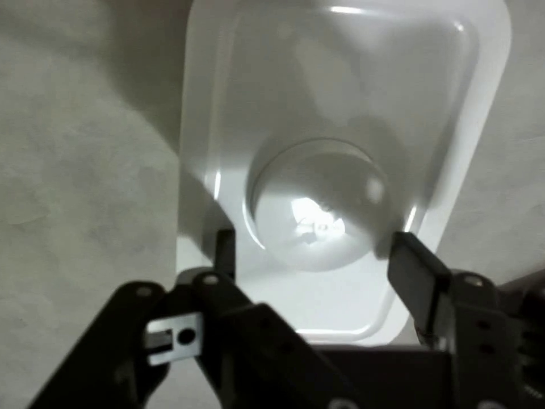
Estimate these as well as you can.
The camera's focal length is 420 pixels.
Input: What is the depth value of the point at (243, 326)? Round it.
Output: The camera is 9 cm from the point at (243, 326).
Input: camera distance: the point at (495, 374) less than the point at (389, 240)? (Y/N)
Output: Y.
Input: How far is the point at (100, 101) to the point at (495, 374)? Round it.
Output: Just about 28 cm.
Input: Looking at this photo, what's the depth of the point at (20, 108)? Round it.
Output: I'd estimate 28 cm.
